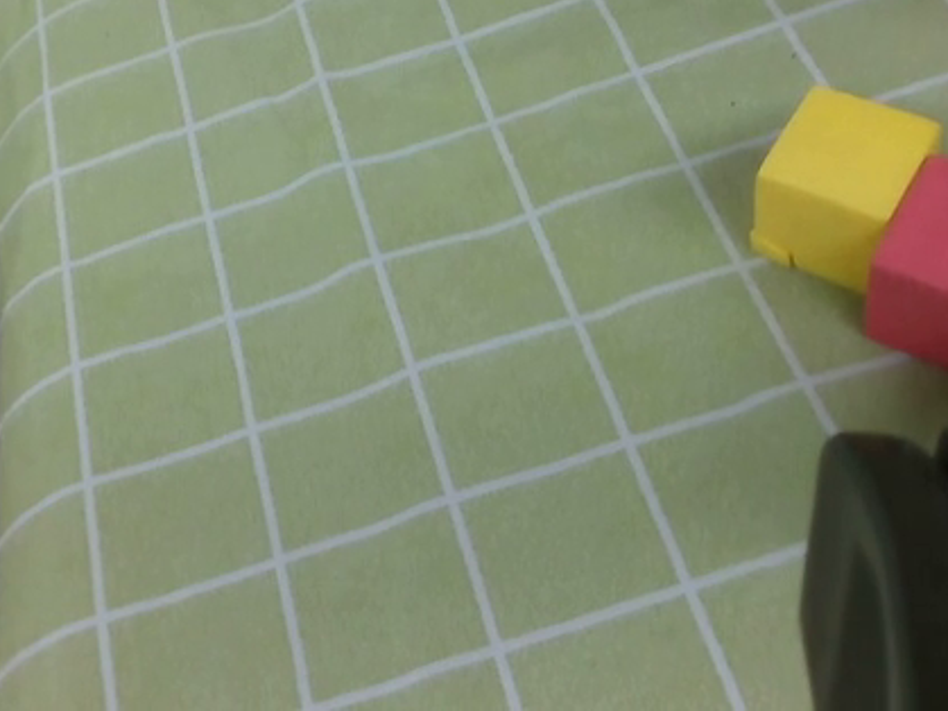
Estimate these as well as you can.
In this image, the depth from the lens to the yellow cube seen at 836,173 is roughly 35.4 cm.
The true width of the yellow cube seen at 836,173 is 3.5 cm.
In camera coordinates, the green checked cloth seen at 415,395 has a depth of 37.7 cm.
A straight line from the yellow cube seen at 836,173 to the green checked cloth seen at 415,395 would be 12.6 cm long.
